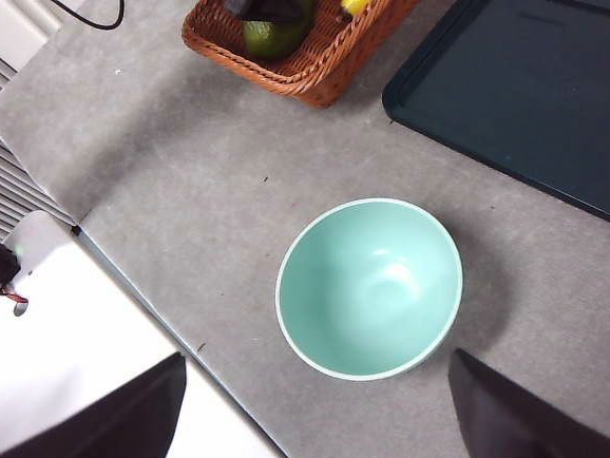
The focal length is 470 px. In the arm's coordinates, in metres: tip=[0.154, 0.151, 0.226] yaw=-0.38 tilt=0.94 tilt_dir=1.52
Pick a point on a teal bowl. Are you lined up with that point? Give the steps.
Teal bowl: pixel (369, 288)
Spot straight below the gripper: (452, 451)
Offset right in the picture ≈ -0.043 m
Offset up in the picture ≈ 0.110 m
Picture right, in the arm's axes = (cos(yaw), sin(yaw)) = (cos(-0.38), sin(-0.38)) = (0.929, -0.371)
Picture up, in the arm's axes = (-sin(yaw), cos(yaw)) = (0.371, 0.929)
Move = offset right × picture right + offset up × picture up = -0.043 × (0.929, -0.371) + 0.110 × (0.371, 0.929) = (0.001, 0.118) m
New position = tip + move = (0.154, 0.151) + (0.001, 0.118) = (0.155, 0.269) m
Distance to move = √(0.001² + 0.118²) = 0.118 m
Lined up (within 0.02 m)? 0.118 ≥ 0.02, so no
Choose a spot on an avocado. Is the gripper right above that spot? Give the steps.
Avocado: pixel (272, 36)
Spot straight below the gripper: (452, 451)
Offset right in the picture ≈ -0.112 m
Offset up in the picture ≈ 0.360 m
Picture right, in the arm's axes = (cos(yaw), sin(yaw)) = (cos(-0.38), sin(-0.38)) = (0.929, -0.371)
Picture up, in the arm's axes = (-sin(yaw), cos(yaw)) = (0.371, 0.929)
Move = offset right × picture right + offset up × picture up = -0.112 × (0.929, -0.371) + 0.360 × (0.371, 0.929) = (0.030, 0.376) m
New position = tip + move = (0.154, 0.151) + (0.030, 0.376) = (0.184, 0.527) m
Distance to move = √(0.030² + 0.376²) = 0.377 m
Lined up (within 0.02 m)? 0.377 ≥ 0.02, so no
